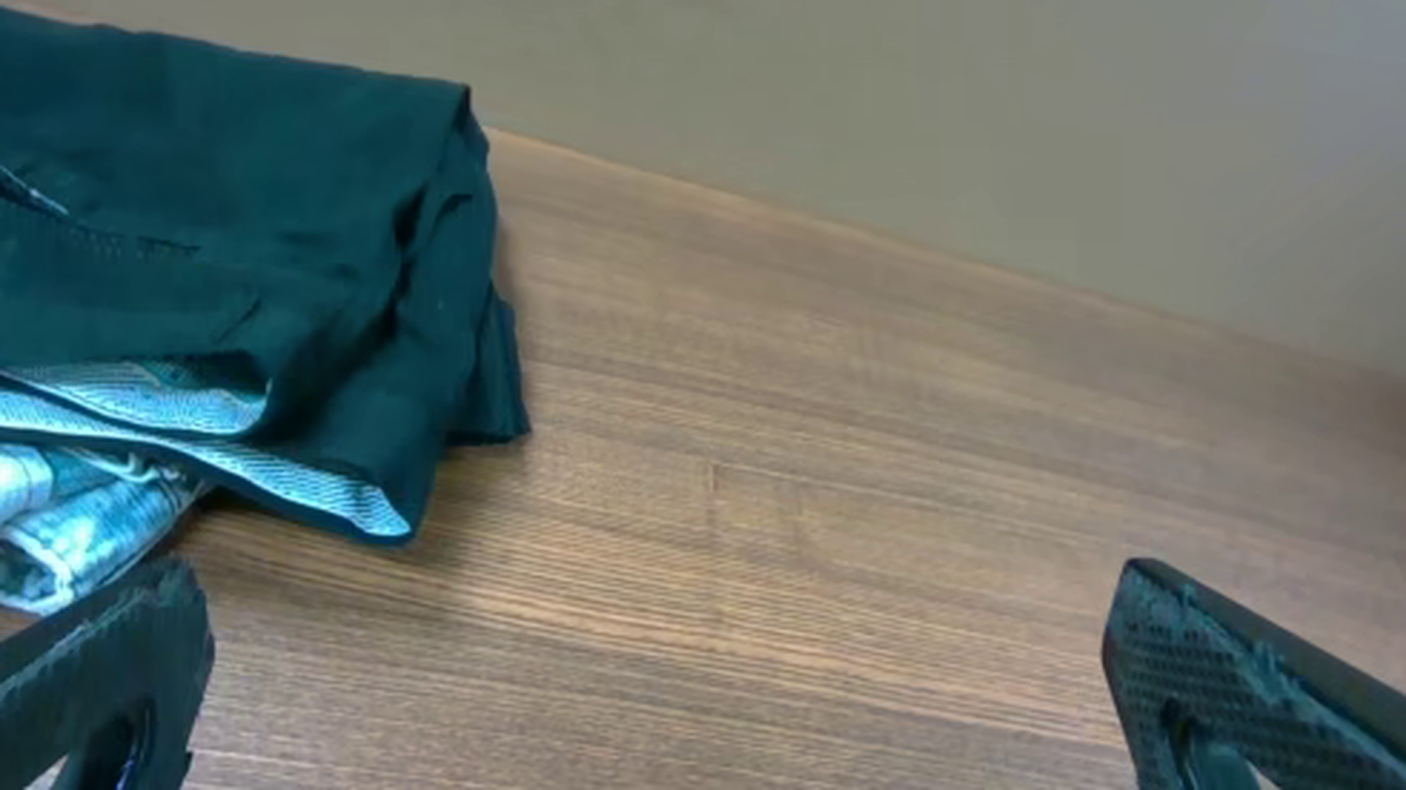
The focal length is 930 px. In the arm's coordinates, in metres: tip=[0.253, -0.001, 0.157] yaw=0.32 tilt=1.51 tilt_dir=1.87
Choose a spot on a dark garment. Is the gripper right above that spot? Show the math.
Dark garment: at (50, 193)
Where the gripper would land: below the image
Offset right in the image: about -0.180 m
Offset up in the image: about 0.211 m
Image right, in the arm's axes = (cos(yaw), sin(yaw)) = (cos(0.32), sin(0.32)) = (0.949, 0.315)
Image up, in the arm's axes = (-sin(yaw), cos(yaw)) = (-0.315, 0.949)
Move = offset right * image right + offset up * image up = -0.180 * (0.949, 0.315) + 0.211 * (-0.315, 0.949) = (-0.237, 0.144) m
Target = tip + move = (0.253, -0.001) + (-0.237, 0.144) = (0.016, 0.143) m
Distance to move = sqrt((-0.237)^2 + 0.144^2) = 0.277 m
Lined up (within 0.02 m)? 0.277 >= 0.02, so no
